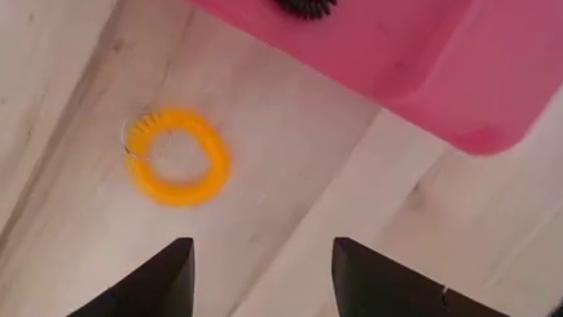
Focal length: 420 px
Would the orange spring keychain at (174, 193) get closer to the centre if the camera's view shifted right? no
Mirror this picture across its vertical midline: is the pink tray at (454, 35) now left or right of centre? left
Looking at a transparency of this image from its reverse side, is the orange spring keychain at (174, 193) to the left or right? right
